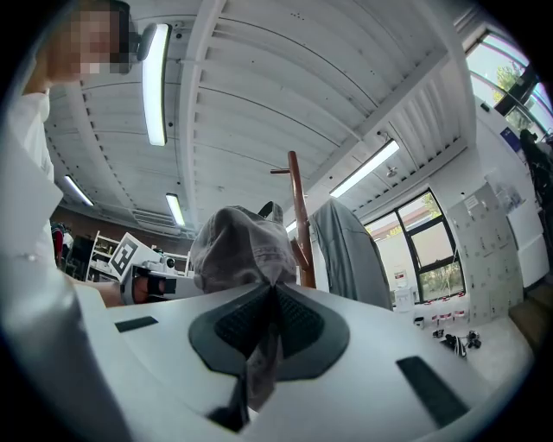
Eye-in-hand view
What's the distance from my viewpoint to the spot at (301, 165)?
It's 76.9 inches away.
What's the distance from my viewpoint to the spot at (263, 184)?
It's 90.6 inches away.
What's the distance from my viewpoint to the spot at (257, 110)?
It's 47.7 inches away.
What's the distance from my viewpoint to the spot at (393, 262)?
It's 92.7 inches away.
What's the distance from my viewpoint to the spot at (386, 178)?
It's 84.7 inches away.
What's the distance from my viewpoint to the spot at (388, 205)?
It's 99.3 inches away.
